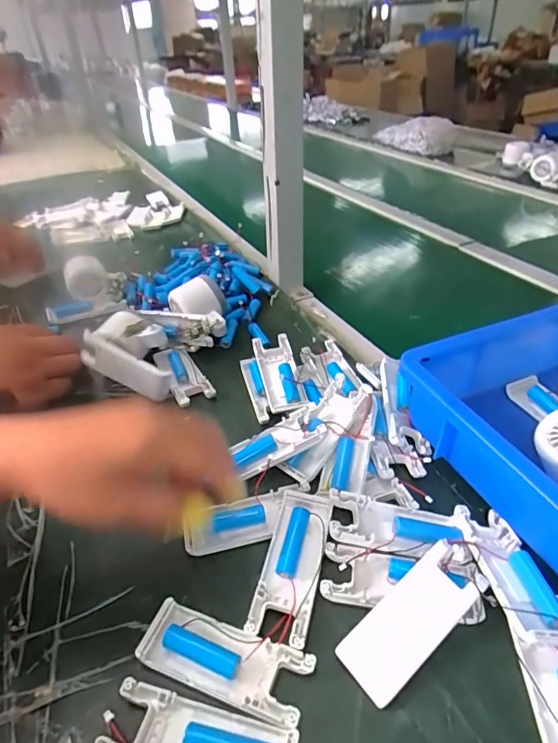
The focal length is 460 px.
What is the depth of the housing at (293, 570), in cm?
32.7
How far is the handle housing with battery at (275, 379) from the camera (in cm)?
48.4
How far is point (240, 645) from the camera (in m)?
0.277
